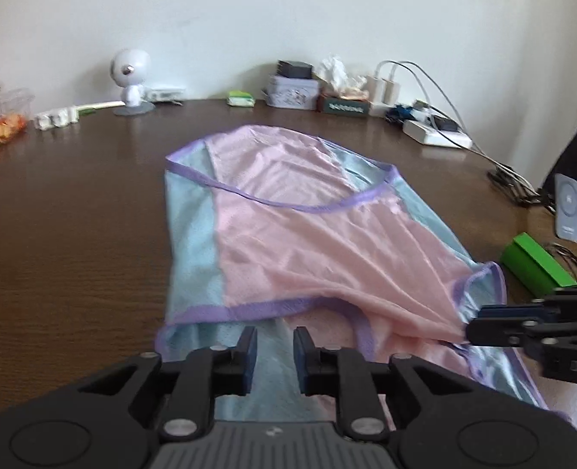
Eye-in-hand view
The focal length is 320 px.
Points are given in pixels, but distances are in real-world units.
pixel (x=62, y=321) / pixel (x=246, y=229) distance: 6.6 inches
further back: pixel (x=228, y=318) or the brown table located at (x=40, y=242): the brown table located at (x=40, y=242)
pixel (x=150, y=198) depth value: 12.2 inches
